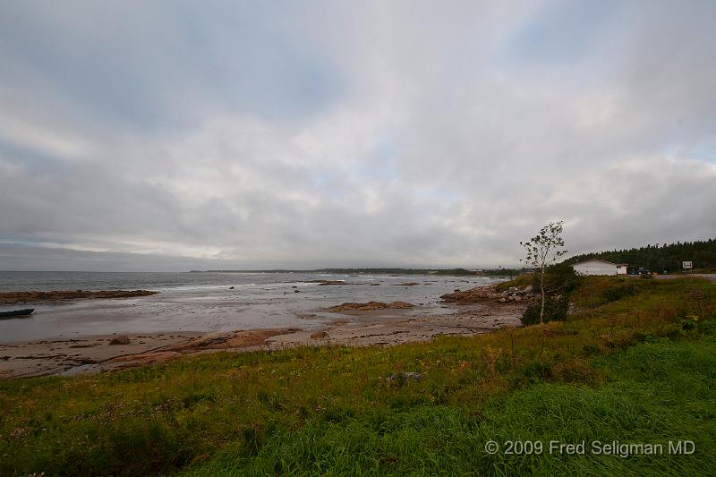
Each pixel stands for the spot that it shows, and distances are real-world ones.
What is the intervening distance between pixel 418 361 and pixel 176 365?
1143 centimetres

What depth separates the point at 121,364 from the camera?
53.8 ft

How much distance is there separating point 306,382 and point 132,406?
420 centimetres

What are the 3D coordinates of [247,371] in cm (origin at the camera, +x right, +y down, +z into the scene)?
(-409, 493, 1120)

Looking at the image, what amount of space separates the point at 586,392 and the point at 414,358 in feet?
19.8

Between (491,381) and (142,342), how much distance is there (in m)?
25.4

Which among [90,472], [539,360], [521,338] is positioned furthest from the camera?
[521,338]

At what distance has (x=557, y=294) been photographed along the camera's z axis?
32.9m

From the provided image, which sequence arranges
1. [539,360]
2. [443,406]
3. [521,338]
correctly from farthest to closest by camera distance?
[521,338]
[539,360]
[443,406]

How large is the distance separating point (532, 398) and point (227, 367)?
1200cm

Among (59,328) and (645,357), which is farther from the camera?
(59,328)

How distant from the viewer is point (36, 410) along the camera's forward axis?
8.21 m

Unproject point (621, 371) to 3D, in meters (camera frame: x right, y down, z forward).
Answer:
(6.39, 3.23, 7.34)

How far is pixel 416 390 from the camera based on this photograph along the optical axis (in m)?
7.05

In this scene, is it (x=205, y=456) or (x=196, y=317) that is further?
(x=196, y=317)

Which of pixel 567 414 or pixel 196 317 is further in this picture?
pixel 196 317

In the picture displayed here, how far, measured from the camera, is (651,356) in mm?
8062

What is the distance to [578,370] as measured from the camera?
718 centimetres

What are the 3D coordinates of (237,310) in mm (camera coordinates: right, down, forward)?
(-16497, 9812, 41500)

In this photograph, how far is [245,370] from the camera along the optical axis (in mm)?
11484

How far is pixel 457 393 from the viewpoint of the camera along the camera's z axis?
6.39 metres

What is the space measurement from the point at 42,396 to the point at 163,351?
9.64 m

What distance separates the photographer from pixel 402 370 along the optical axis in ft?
30.1
